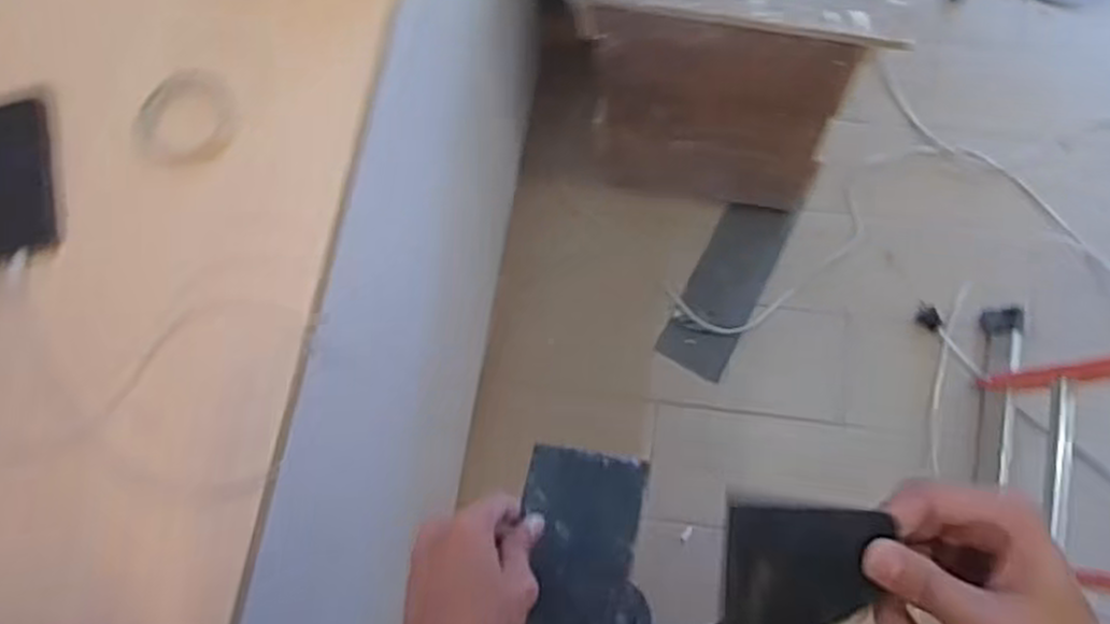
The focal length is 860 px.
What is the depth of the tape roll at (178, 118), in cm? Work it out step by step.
Edges: (133, 124), (236, 124)
Physical size: about 9.7 cm
Size in the image = 236 - 133 = 103 px
Distance from the camera = focal length * physical size / size in the image = 860 * 9.7 / 103 = 81.0 cm
